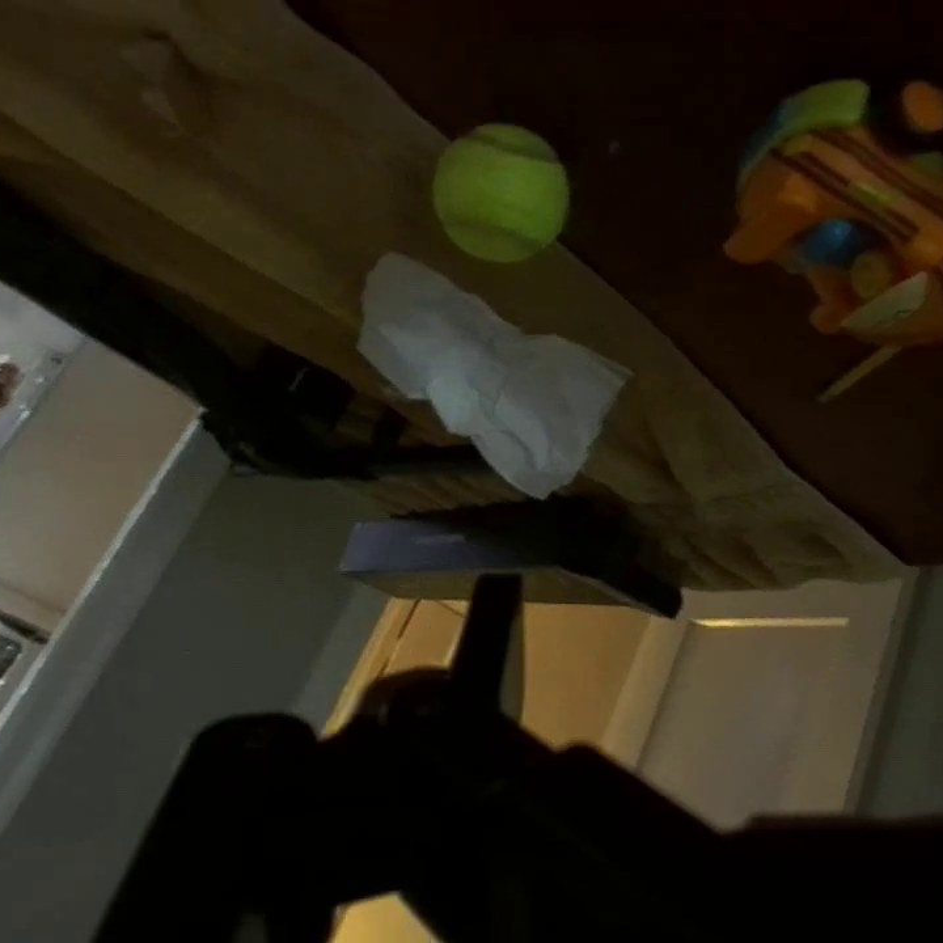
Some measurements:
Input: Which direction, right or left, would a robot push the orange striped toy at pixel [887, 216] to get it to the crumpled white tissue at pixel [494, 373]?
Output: Left.
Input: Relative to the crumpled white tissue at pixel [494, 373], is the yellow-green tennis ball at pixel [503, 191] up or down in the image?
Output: Up.
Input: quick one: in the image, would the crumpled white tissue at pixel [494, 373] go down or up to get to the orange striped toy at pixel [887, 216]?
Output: Up.
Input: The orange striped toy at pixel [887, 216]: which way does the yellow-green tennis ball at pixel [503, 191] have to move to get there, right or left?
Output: Right.
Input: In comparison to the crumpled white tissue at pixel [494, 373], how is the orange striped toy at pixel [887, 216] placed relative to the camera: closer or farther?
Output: Closer.
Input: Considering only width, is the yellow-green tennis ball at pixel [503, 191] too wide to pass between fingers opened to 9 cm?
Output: Nope.
